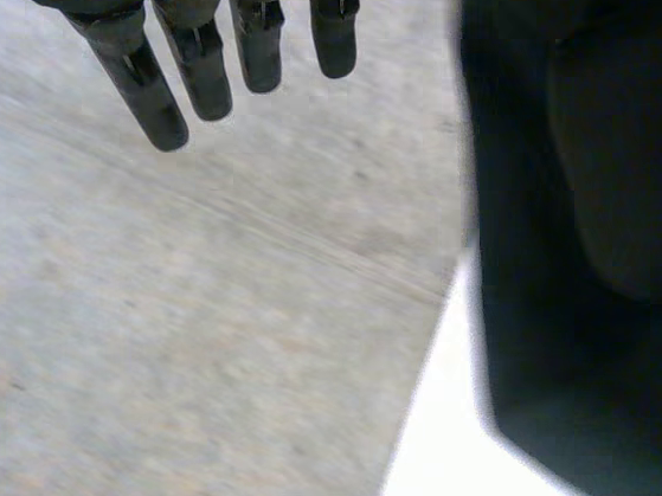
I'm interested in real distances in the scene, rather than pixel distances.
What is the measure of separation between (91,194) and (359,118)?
311 millimetres

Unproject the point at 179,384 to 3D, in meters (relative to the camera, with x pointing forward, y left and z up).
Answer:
(0.473, 0.153, -0.138)

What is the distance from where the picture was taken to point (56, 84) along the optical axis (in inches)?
20.20

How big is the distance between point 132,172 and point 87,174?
0.147 feet

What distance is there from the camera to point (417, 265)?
54.0cm

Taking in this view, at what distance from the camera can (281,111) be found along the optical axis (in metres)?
0.55

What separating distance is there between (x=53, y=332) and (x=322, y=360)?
26.9cm

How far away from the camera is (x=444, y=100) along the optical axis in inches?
23.23

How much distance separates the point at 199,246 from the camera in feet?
1.65

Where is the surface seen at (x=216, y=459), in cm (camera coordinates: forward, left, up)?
(46.4, 11.4, -21.2)

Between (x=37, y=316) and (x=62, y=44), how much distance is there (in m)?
0.30

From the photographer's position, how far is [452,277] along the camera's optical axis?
543 mm

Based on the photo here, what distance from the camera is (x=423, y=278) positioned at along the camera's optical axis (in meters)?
0.54

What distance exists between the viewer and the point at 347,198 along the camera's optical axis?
542 millimetres

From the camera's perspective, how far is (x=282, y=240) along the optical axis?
20.48 inches

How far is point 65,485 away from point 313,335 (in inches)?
10.64

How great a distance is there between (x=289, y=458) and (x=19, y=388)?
26.8 cm

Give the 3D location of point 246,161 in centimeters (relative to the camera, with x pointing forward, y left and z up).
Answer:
(53.1, 9.5, 9.8)
